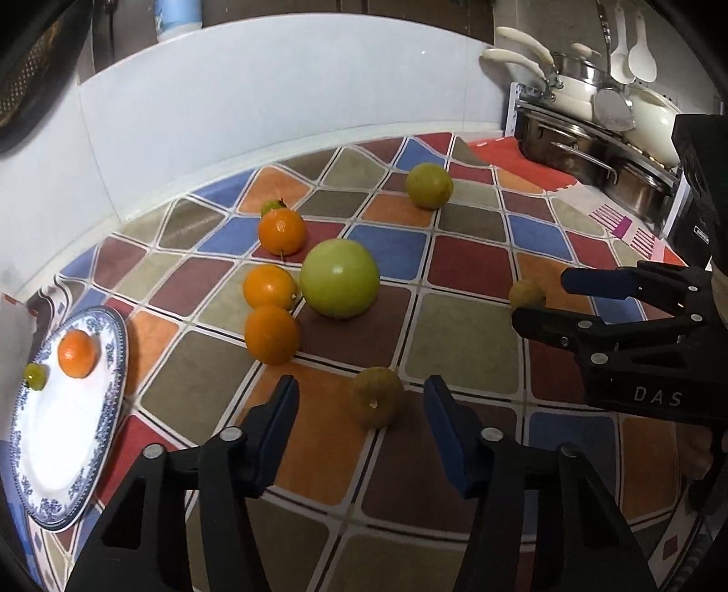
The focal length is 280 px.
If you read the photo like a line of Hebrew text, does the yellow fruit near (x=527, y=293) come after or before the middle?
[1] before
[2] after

[1]

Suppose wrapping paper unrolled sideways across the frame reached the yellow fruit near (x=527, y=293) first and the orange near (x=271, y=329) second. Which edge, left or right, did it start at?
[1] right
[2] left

[1]

